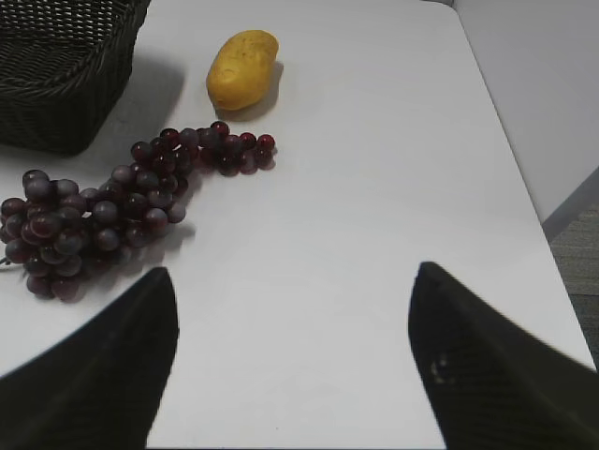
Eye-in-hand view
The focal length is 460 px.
- What is the depth value of point column 43, row 413? (Unit: centimetres) A rough figure will do.
- ~6 centimeters.
- What's the camera depth reading for point column 315, row 168? (Unit: centimetres) A rough figure will do.
- ~47 centimeters.
- the camera and point column 37, row 271 less than 64 centimeters apart?
- Yes.
- Pick the nearer of point column 353, row 67 and point column 184, row 412.
- Point column 184, row 412.
- depth check: point column 130, row 80 beyond point column 55, row 338?
- Yes.
